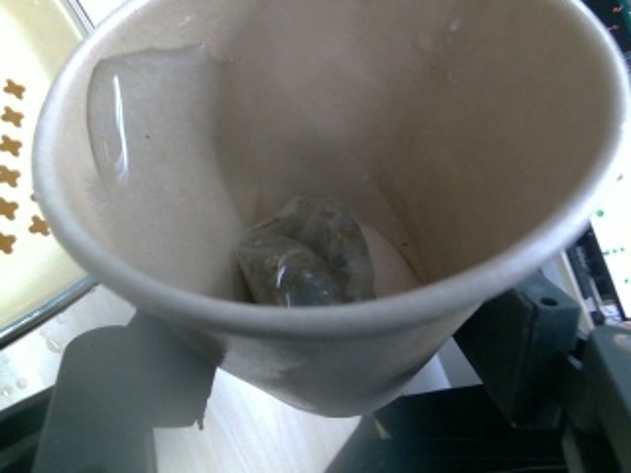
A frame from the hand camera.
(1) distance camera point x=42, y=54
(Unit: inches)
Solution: 5.9
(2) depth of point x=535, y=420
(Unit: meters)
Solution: 0.079
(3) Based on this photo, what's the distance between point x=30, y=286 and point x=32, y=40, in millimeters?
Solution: 91
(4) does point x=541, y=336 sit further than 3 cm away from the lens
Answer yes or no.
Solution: yes
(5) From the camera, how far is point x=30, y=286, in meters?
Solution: 0.122
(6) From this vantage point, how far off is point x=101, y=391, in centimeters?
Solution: 5.7
